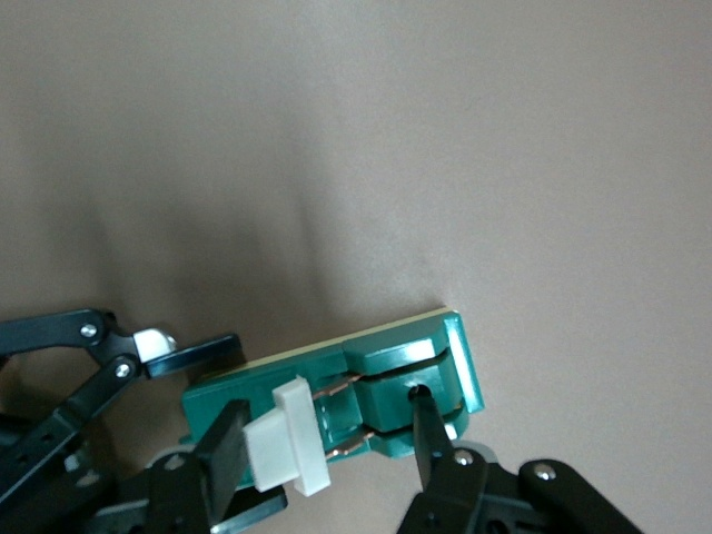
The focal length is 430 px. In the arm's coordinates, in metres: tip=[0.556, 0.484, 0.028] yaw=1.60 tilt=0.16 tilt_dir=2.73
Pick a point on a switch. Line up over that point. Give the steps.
Switch: at (389, 379)
Spot straight below the gripper: (330, 419)
Offset right in the image ~ 0.023 m
Offset up in the image ~ 0.018 m
Image right, in the arm's axes = (cos(yaw), sin(yaw)) = (cos(1.60), sin(1.60)) = (-0.029, 1.000)
Image up, in the arm's axes = (-sin(yaw), cos(yaw)) = (-1.000, -0.029)
Move = offset right * image right + offset up * image up = 0.023 * (-0.029, 1.000) + 0.018 * (-1.000, -0.029) = (-0.019, 0.022) m
New position = tip + move = (0.556, 0.484) + (-0.019, 0.022) = (0.537, 0.506) m
Length of the move = sqrt((-0.019)**2 + 0.022**2) = 0.029 m
Already lined up (within 0.02 m)? 0.029 >= 0.02, so no
